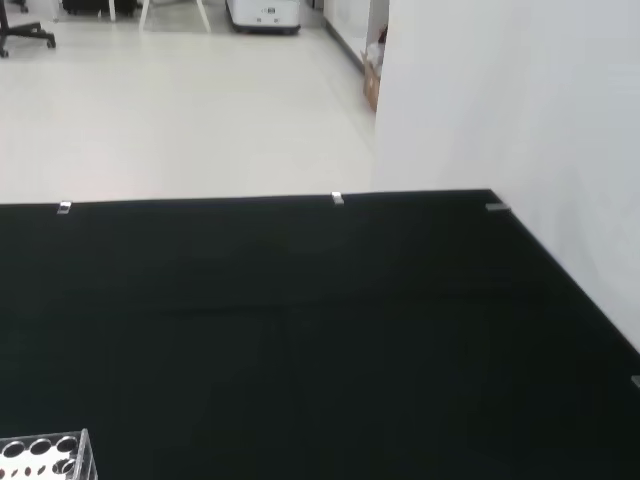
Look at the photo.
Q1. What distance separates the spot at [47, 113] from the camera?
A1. About 3058 mm

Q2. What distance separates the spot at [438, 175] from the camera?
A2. About 1538 mm

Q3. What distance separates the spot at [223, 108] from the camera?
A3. About 3294 mm

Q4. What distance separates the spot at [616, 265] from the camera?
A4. About 919 mm

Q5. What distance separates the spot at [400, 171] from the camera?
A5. About 1832 mm

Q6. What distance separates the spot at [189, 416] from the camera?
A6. About 713 mm

